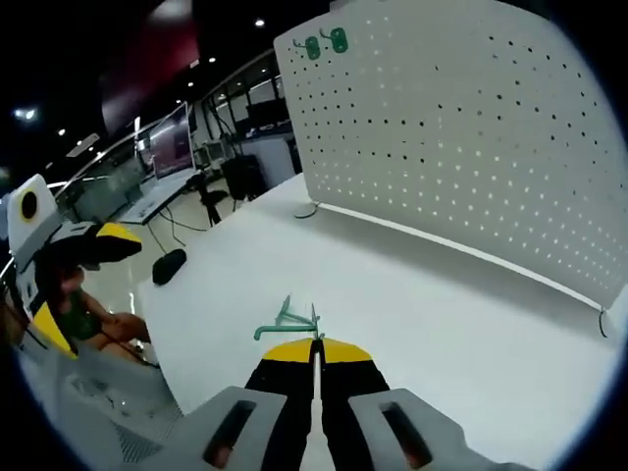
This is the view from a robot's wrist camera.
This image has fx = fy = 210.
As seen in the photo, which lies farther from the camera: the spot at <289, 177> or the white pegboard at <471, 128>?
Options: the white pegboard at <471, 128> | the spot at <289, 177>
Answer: the spot at <289, 177>
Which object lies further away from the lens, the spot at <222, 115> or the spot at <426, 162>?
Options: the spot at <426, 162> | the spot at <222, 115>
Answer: the spot at <222, 115>
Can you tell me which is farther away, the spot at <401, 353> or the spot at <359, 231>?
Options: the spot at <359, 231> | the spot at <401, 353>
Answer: the spot at <359, 231>
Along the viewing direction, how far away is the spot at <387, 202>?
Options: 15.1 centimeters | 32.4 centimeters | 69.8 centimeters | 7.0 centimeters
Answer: 32.4 centimeters
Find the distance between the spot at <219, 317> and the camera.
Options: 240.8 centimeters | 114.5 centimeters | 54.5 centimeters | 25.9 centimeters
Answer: 25.9 centimeters
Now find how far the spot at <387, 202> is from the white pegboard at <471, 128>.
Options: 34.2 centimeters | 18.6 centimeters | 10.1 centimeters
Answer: 18.6 centimeters
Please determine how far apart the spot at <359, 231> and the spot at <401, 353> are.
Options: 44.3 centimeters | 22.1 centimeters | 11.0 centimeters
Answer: 22.1 centimeters
